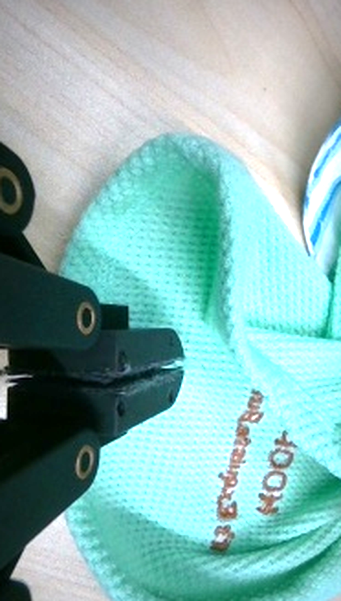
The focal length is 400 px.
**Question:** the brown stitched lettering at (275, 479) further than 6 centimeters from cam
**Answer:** yes

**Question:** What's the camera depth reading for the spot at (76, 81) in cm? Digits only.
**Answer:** 10.5

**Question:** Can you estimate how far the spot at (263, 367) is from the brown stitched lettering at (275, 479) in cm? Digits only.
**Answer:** 4.6

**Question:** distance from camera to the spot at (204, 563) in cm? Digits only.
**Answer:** 11.9

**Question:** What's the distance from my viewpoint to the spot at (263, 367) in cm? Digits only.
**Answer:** 10.7

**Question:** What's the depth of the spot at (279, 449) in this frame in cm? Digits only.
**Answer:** 12.6

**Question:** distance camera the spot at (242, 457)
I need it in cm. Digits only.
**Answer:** 12.3

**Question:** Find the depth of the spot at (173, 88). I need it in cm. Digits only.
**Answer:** 11.3

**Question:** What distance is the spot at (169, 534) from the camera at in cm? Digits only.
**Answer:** 11.9

